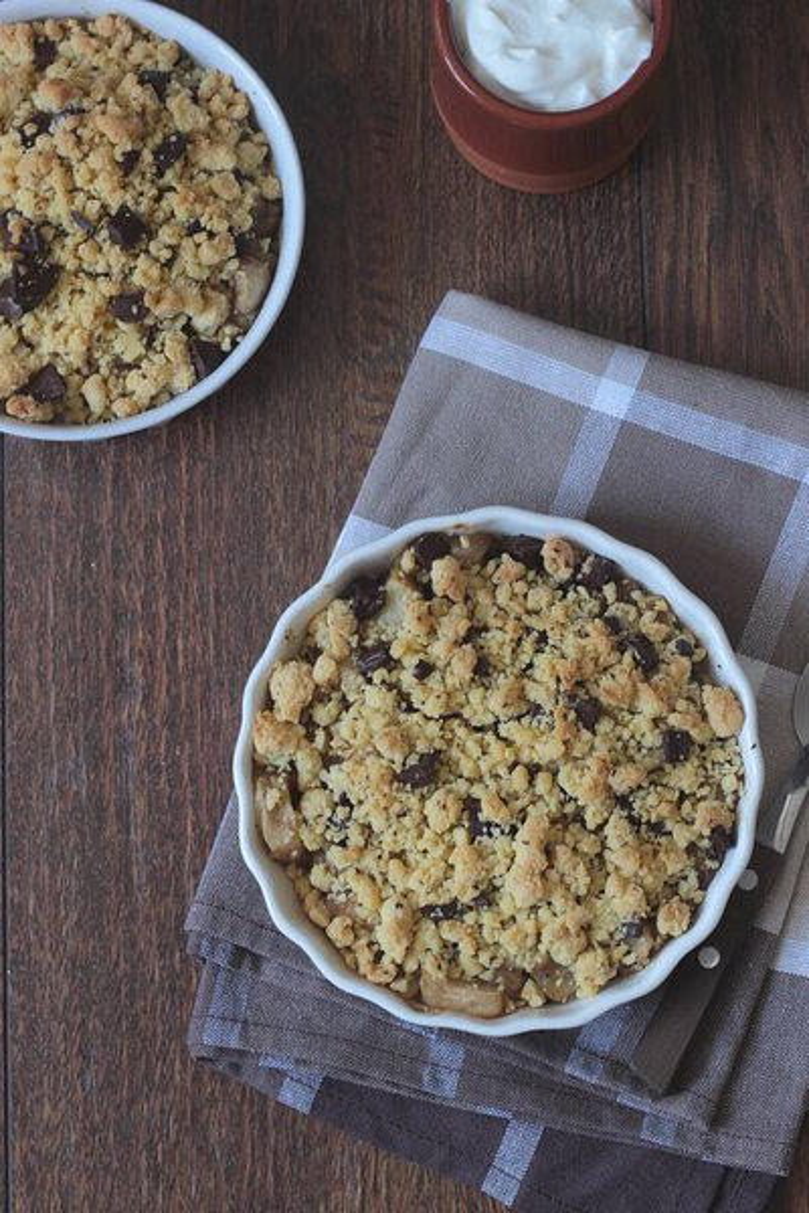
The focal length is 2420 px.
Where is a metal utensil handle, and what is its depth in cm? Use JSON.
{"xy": [700, 977], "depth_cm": 72.7}
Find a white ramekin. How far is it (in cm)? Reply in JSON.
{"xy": [379, 561], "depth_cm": 71.9}
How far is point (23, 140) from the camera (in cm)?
74.6
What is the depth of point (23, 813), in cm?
78.0
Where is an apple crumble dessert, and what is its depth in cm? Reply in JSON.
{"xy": [496, 775], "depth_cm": 70.3}
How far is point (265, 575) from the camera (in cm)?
78.3
